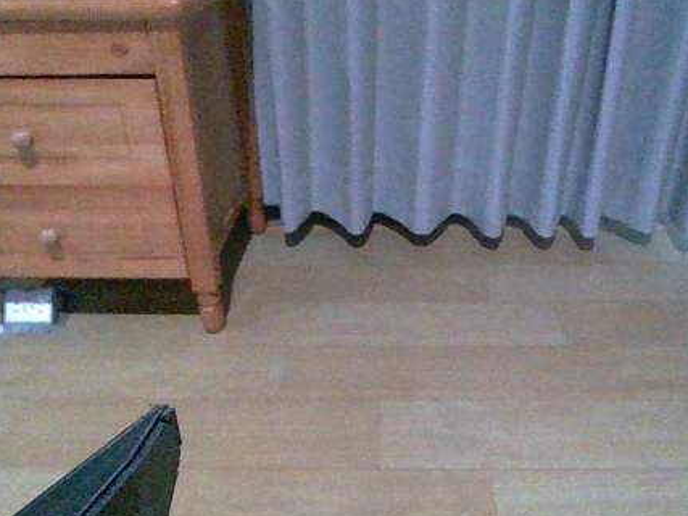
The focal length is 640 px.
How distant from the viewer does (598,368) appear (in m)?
0.941

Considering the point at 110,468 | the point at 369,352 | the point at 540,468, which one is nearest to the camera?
the point at 110,468

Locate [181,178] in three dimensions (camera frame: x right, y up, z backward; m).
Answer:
(-0.218, 0.107, -0.887)

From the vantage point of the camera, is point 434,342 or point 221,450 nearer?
point 221,450

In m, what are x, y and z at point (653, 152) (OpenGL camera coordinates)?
(0.514, 0.176, -1.040)

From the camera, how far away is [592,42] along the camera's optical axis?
39.22 inches

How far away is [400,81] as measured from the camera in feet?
3.530

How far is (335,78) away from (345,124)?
0.081 m

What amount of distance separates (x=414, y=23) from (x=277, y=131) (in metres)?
0.289

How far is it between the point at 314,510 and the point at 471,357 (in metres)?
0.364

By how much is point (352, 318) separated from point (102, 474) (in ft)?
3.310

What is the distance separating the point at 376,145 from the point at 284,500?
0.631 m

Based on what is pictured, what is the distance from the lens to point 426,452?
81.0cm

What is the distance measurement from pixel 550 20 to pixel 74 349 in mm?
914

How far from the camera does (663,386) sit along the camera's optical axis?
0.901 metres

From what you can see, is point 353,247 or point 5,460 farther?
point 353,247

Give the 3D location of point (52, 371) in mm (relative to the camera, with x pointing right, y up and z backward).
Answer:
(-441, -173, -989)

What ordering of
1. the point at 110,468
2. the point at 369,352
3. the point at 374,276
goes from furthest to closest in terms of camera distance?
the point at 374,276 > the point at 369,352 > the point at 110,468

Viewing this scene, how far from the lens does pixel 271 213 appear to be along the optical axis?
137.2cm

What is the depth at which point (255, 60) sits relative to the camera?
1101 mm

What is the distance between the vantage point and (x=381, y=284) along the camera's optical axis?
46.90 inches

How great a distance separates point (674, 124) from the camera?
101.4 cm

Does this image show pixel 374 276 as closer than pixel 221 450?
No
